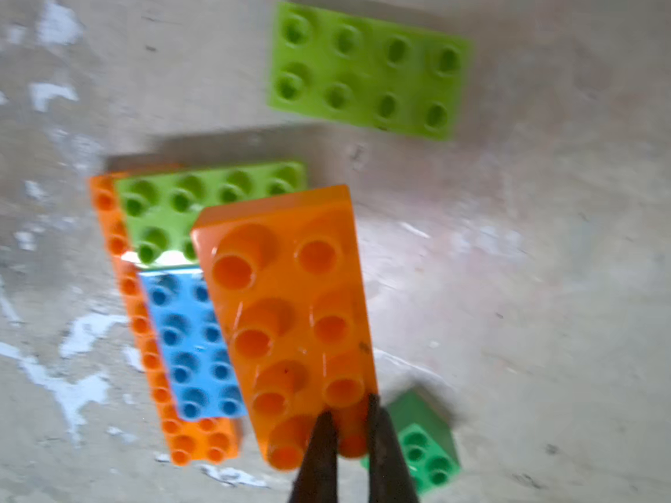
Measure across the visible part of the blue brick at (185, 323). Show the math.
Actual size ≈ 6.4 cm
Endpoints: (170, 268), (213, 418)
Size in the image = √((213 - 170)² + (418 - 268)²) = 156 px
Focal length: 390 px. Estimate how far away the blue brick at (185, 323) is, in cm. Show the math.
Distance = focal length · actual size / size in the image = 390 · 6.4 / 156 = 16.0 cm
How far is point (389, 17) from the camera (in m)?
0.13
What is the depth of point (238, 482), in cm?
19.9
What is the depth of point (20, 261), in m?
0.16
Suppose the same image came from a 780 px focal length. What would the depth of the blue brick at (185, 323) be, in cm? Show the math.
Distance = focal length · actual size / size in the image = 780 · 6.4 / 156 = 32.0 cm
